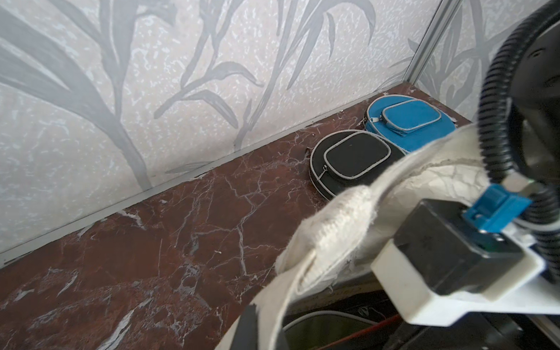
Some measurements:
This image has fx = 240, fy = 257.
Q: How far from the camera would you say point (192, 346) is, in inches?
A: Measured from the camera, point (192, 346) is 11.8 in away.
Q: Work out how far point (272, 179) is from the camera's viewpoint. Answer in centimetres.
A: The z-distance from the camera to point (272, 179) is 48.7 cm.
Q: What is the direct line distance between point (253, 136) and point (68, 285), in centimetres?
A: The straight-line distance between point (253, 136) and point (68, 285) is 41.2 cm.
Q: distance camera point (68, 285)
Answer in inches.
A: From the viewpoint of this photo, point (68, 285) is 12.8 in away.
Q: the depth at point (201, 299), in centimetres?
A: The distance from the camera to point (201, 299) is 33.5 cm.
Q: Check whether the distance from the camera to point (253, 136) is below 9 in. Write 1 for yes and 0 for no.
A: 0
